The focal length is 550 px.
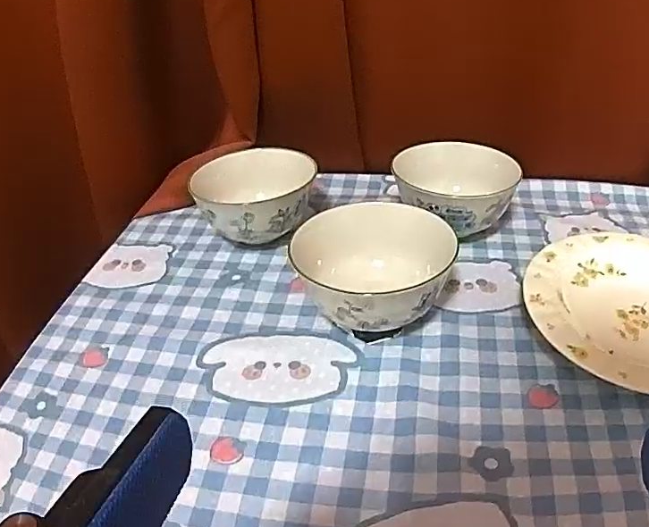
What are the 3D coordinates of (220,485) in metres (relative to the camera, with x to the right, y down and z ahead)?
(-0.069, 0.139, 0.325)

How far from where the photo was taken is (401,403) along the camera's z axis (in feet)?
1.217

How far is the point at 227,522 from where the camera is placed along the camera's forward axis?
0.302m

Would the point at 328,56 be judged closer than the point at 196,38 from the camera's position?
Yes

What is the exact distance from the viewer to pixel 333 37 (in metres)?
0.552

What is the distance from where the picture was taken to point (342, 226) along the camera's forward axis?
1.480 feet

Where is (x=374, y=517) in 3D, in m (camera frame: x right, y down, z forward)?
(0.025, 0.149, 0.299)

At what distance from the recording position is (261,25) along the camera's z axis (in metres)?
0.544

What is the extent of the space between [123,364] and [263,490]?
16.9cm

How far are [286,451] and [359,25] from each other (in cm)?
43.3

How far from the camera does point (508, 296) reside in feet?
1.494

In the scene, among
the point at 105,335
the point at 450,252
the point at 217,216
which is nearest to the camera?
the point at 450,252

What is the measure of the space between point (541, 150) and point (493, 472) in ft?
1.386

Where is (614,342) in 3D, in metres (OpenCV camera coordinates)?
(0.224, 0.063, 0.383)

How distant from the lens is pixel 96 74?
578mm

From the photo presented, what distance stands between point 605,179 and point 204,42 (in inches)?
20.54

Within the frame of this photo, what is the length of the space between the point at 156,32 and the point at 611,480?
0.658 m

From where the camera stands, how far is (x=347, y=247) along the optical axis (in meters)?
0.450

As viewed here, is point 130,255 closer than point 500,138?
Yes

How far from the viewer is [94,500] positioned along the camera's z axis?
0.080 m

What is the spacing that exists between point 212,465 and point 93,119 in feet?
1.479

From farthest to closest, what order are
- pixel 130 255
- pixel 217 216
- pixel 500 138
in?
pixel 500 138 > pixel 130 255 > pixel 217 216
